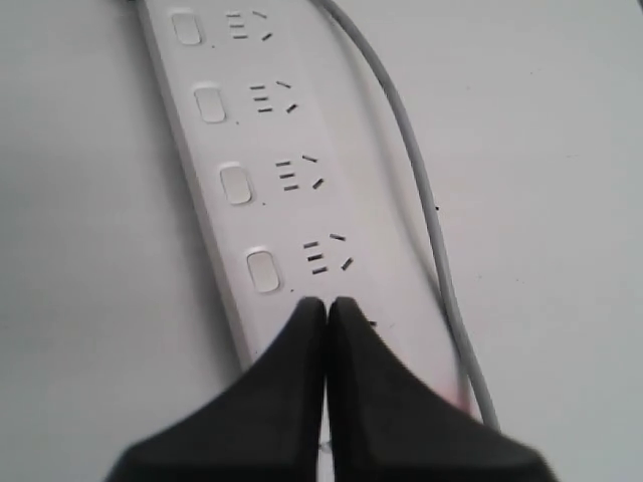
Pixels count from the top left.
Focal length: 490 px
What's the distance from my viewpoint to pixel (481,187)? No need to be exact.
Its depth is about 31 cm.
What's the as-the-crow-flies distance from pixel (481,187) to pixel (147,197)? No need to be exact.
Just about 20 cm.
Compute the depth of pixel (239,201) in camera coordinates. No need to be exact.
The depth is 22 cm.
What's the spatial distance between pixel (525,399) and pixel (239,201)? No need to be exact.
About 19 cm.
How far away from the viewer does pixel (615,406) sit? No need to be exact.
I'd say 29 cm.
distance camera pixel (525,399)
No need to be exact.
I'd say 28 cm.
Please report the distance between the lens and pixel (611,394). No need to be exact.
I'd say 30 cm.
